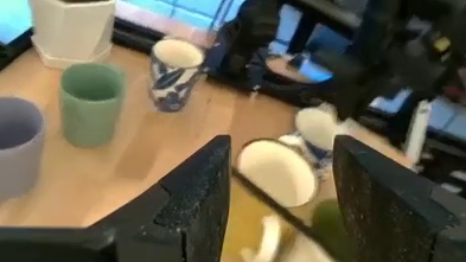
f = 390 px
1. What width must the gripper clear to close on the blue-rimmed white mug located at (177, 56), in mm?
Around 76 millimeters.
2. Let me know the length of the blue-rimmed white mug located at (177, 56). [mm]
Around 124 millimeters.
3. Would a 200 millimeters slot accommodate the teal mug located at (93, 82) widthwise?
Yes.
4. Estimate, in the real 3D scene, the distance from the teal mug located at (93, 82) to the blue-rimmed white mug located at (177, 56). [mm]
Around 138 millimeters.
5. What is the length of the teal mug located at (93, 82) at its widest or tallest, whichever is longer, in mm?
Around 120 millimeters.
